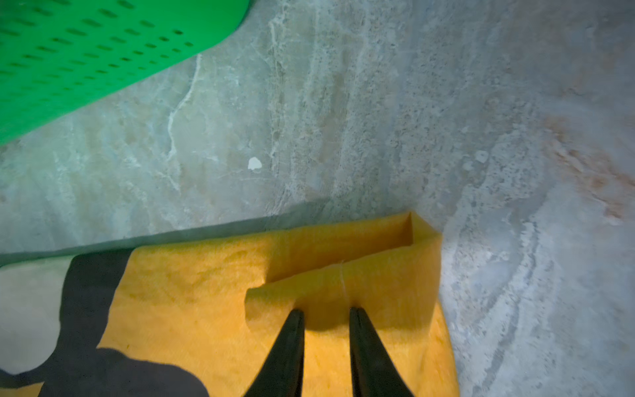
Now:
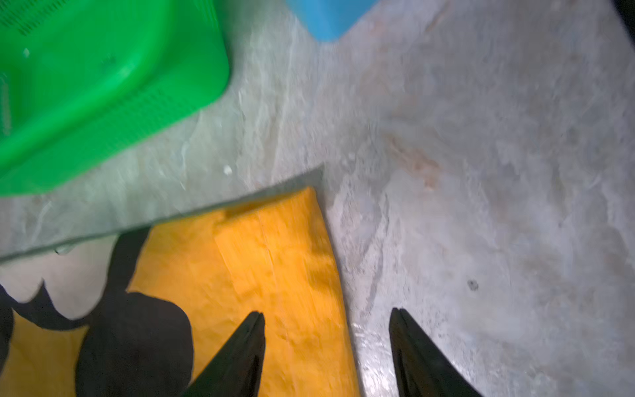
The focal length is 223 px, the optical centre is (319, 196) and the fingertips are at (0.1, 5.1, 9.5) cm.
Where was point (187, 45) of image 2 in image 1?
out of view
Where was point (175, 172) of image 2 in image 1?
[159, 160]
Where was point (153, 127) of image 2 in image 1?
[113, 82]
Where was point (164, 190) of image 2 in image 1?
[142, 190]
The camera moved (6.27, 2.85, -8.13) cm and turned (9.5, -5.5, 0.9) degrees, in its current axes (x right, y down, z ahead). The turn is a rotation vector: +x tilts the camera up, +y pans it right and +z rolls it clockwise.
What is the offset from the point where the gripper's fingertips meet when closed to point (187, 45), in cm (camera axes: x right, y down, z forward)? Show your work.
Same point in image 1: out of view, so can't triangulate
Depth ≈ 16.8 cm
Right of the camera ≈ -10.0 cm
Down from the camera ≈ -10.7 cm
From the fingertips = (right, down, depth) - fingertips = (-10.0, -10.7, 16.8) - (0.1, 5.1, 9.5) = (-10.1, -15.8, 7.3) cm
Would the fingertips close on that exact spot? no
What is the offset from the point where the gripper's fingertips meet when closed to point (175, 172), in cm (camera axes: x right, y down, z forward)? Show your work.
Same point in image 1: (159, 160)
Lens distortion: small
Corrected for the turn = (159, 160) rotated by (-9.5, 5.5, -0.9) degrees = (191, 201)
Disparity in y = 201 - 172 = 29 px
Pixels from centre = 201 - 196 = 5 px
Depth = (focal length · move down - pixels from centre · move ahead) / disparity = (223 · 2.85 - 5 · (-8.13)) / 29 = (635.55 - (-40.65)) / 29 = 676.2 / 29 = 23.3 cm
Right of the camera = (x - centre x) · depth / focal length = (175 - 319) · 23.3 / 223 = -15.0 cm
Down from the camera = (y - centre y) · depth / focal length = (172 - 196) · 23.3 / 223 = -2.5 cm
From the fingertips = (right, down, depth) - fingertips = (-15.0, -2.5, 23.3) - (0.1, 5.1, 9.5) = (-15.1, -7.6, 13.8) cm
Would the fingertips close on that exact spot? no
